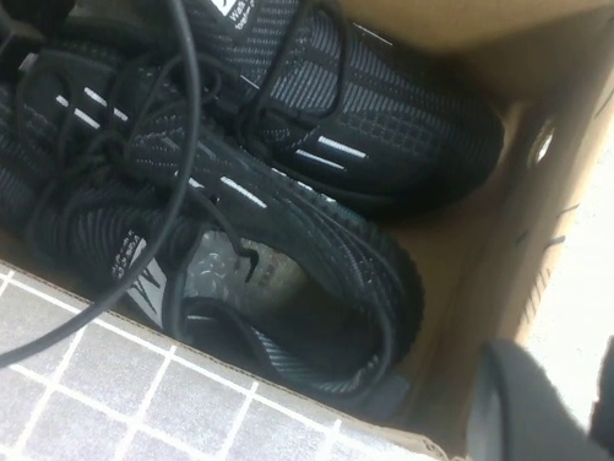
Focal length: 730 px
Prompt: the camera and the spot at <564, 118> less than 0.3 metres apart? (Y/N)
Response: N

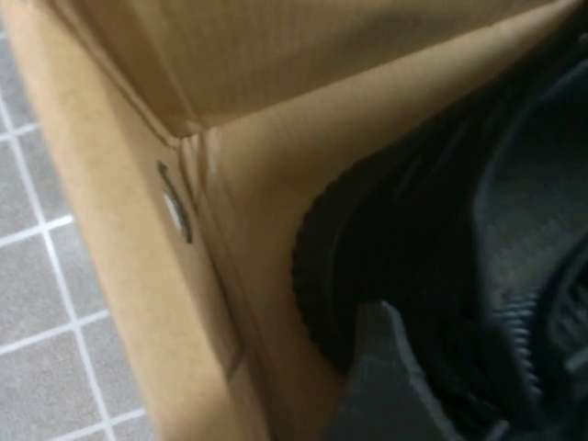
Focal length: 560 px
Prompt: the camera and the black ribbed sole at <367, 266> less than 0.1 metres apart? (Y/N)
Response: N

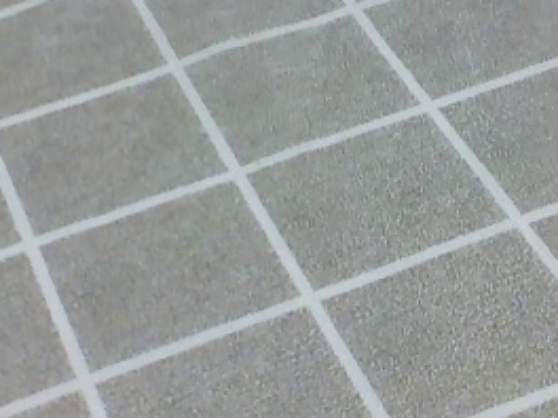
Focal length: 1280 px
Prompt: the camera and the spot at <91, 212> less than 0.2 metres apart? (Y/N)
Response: N

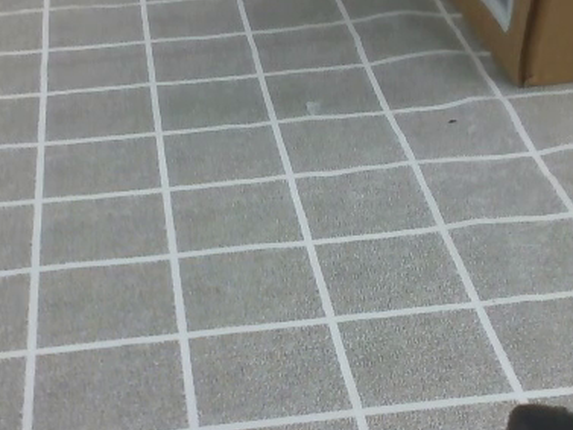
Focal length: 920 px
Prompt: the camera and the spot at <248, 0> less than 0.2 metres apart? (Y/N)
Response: N

